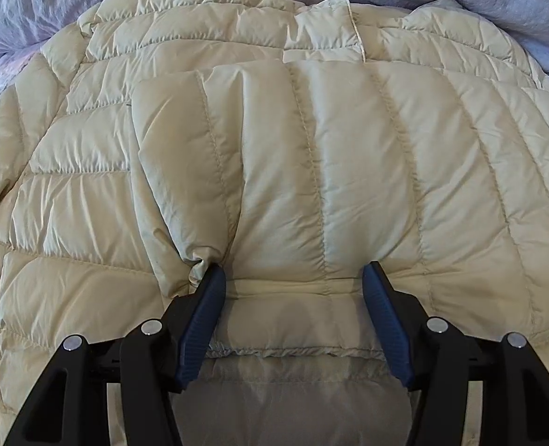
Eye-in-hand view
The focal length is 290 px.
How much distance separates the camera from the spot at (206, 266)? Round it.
11 centimetres
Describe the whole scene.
A cream quilted, puffy garment fills most of the view, with part of it folded over itself. Two dark gripper fingers with bluish pads reach in from the bottom edge. Some bluish-lilac fabric shows along the top.
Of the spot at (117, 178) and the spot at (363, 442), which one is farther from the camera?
the spot at (117, 178)
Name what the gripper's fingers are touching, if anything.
The cream quilted fabric.
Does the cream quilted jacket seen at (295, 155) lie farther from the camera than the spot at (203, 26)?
no
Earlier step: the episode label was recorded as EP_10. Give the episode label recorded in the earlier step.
The recorded episode label was EP_10.
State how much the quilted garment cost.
I can't tell its price from the photo.
